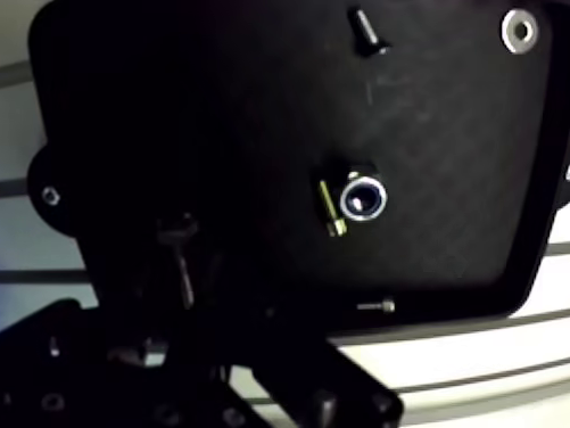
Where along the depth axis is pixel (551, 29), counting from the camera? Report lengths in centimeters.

I'd estimate 13.7 cm.

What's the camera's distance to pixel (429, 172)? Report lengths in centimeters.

Close to 16.7 cm.

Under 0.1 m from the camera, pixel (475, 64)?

no

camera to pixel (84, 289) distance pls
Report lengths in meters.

It's roughly 0.197 m from the lens.

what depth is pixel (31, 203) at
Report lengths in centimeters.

Close to 17.2 cm.

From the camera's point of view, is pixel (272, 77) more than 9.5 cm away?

yes

